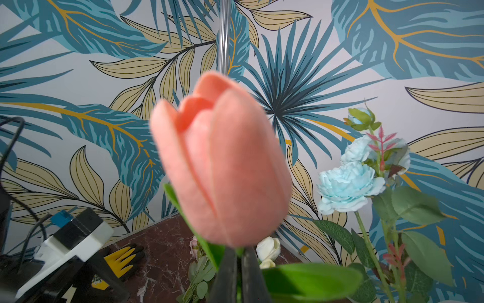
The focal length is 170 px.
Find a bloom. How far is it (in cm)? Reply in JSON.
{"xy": [348, 182], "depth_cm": 18.5}
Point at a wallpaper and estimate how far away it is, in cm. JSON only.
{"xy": [93, 59], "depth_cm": 49.3}
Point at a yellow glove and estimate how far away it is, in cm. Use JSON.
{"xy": [118, 260], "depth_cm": 54.0}
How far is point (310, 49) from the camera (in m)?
0.527
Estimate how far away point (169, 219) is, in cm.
74.2
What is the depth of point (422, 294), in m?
0.176
